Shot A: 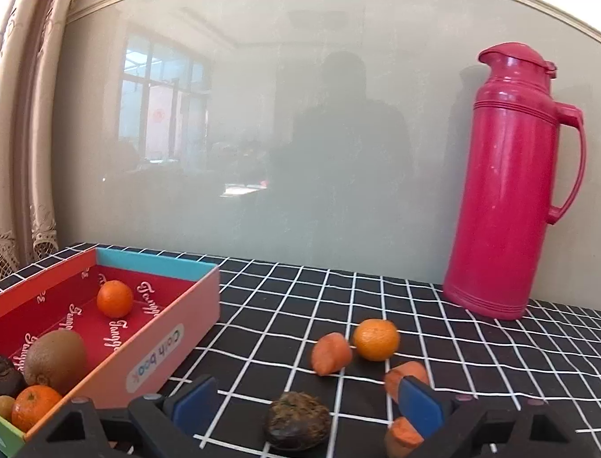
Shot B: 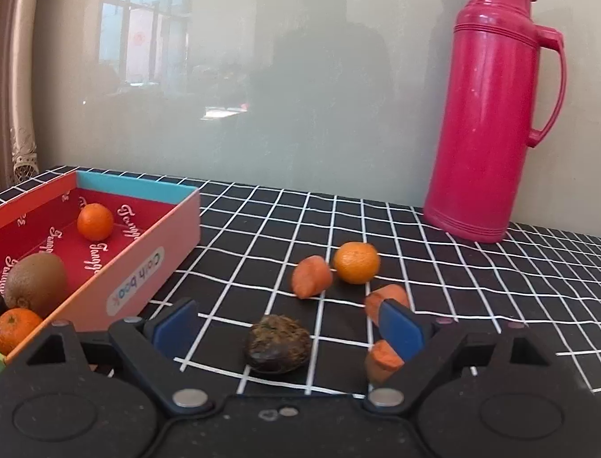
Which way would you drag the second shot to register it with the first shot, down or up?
down
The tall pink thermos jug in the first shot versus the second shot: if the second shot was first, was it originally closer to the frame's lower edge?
no
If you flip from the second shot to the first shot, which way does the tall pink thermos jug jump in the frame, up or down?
down
